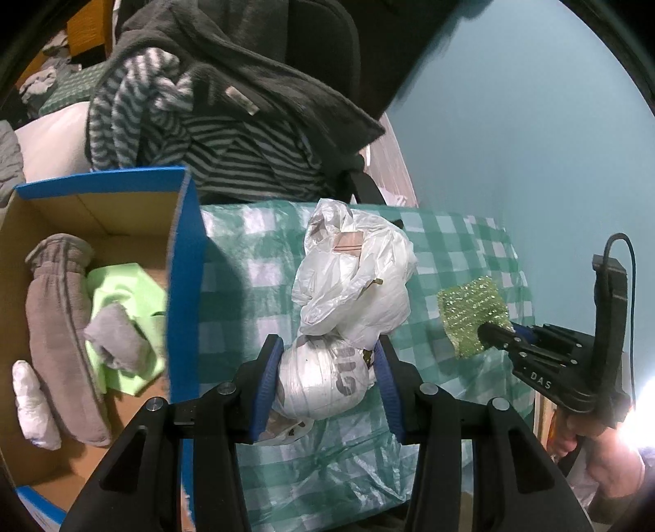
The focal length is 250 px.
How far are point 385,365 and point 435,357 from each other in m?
0.224

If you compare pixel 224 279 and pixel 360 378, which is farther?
pixel 224 279

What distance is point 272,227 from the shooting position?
267 mm

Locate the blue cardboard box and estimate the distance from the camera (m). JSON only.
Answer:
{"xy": [182, 286], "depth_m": 0.147}

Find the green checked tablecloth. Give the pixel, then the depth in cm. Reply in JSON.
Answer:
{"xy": [458, 237], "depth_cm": 35.8}

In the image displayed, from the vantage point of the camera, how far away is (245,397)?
0.073 metres

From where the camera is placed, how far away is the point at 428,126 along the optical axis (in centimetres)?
66.1

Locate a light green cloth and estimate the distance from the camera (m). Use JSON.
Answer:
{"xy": [122, 295], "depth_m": 0.190}

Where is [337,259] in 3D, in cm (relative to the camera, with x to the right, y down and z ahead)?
(0.5, -0.7, 11.3)

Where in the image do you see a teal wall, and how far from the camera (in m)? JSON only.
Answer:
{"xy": [511, 122], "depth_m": 0.375}

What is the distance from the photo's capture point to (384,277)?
0.377 ft

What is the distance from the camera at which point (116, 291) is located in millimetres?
187

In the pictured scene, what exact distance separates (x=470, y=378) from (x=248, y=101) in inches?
20.16

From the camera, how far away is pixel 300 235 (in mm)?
275

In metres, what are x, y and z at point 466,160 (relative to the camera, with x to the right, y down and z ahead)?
(0.371, -0.305, 0.537)

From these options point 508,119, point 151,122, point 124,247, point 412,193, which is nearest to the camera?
point 124,247

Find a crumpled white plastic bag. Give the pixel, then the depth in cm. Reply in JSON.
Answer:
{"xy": [351, 278], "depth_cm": 10.9}

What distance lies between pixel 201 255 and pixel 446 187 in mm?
661

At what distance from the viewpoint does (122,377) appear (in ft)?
0.553

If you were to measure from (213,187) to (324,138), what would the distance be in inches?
8.81

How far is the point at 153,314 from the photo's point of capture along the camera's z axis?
0.580ft

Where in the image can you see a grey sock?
(57,319)

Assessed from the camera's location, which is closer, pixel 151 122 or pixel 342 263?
pixel 342 263
